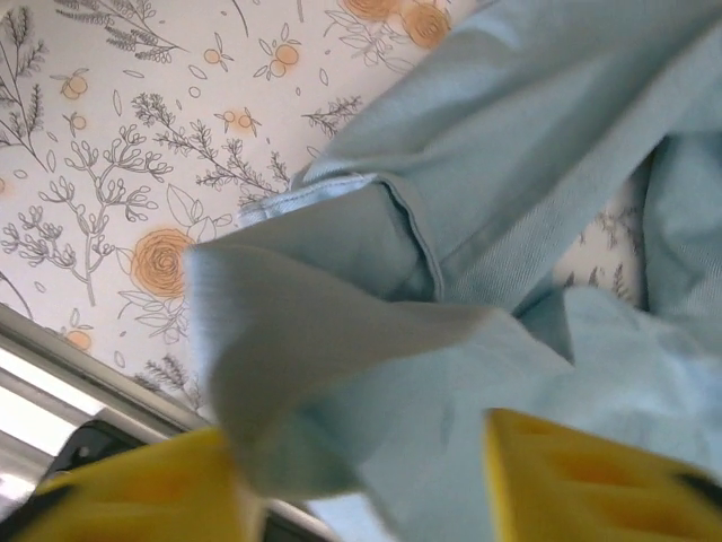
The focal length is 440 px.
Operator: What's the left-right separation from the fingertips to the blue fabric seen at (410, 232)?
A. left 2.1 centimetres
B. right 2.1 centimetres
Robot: B.
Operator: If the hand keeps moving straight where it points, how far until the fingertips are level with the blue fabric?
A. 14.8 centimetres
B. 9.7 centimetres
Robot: A.
